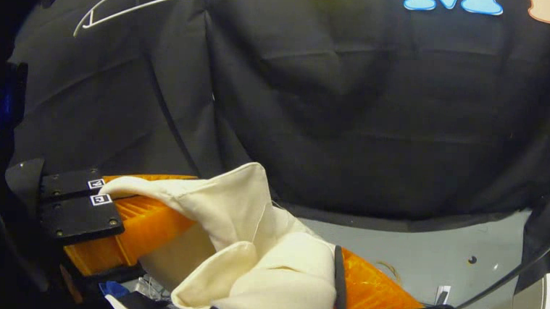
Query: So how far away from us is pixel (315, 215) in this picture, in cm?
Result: Pixel (315, 215) sits about 114.2 centimeters away.
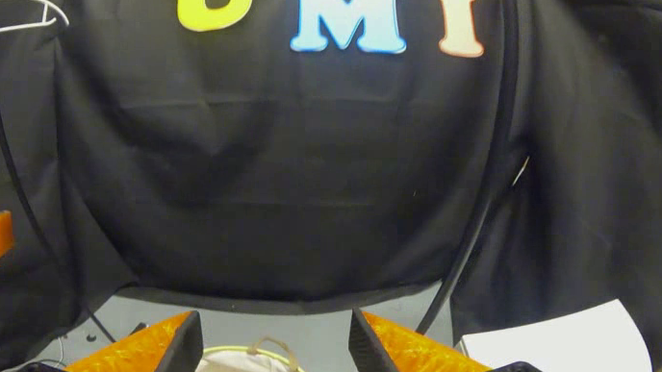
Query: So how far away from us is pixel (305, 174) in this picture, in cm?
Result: Pixel (305, 174) sits about 93.3 centimeters away.
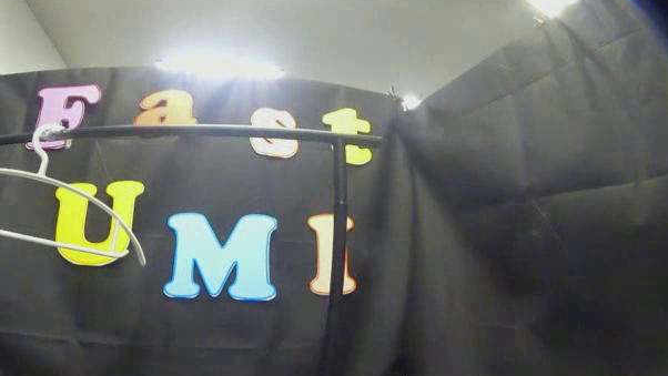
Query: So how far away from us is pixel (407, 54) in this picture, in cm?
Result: Pixel (407, 54) sits about 290.6 centimeters away.
